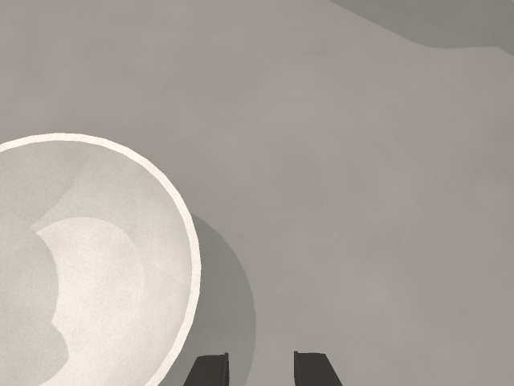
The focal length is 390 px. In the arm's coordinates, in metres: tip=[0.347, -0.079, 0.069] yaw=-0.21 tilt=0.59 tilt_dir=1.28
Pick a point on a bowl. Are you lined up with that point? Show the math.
Bowl: pixel (91, 264)
Going straight down, the gripper lands at: (254, 352)
Gap right in the image ≈ -0.067 m
Gap up in the image ≈ 0.035 m
Image right, in the arm's axes = (cos(yaw), sin(yaw)) = (cos(-0.21), sin(-0.21)) = (0.978, -0.208)
Image up, in the arm's axes = (-sin(yaw), cos(yaw)) = (0.208, 0.978)
Move = gap right × image right + gap up × image up = -0.067 × (0.978, -0.208) + 0.035 × (0.208, 0.978) = (-0.058, 0.048) m
Target = tip + move = (0.347, -0.079) + (-0.058, 0.048) = (0.289, -0.031) m
Length of the move = √((-0.058)² + 0.048²) = 0.075 m
Lined up (within 0.02 m)? 0.075 ≥ 0.02, so no
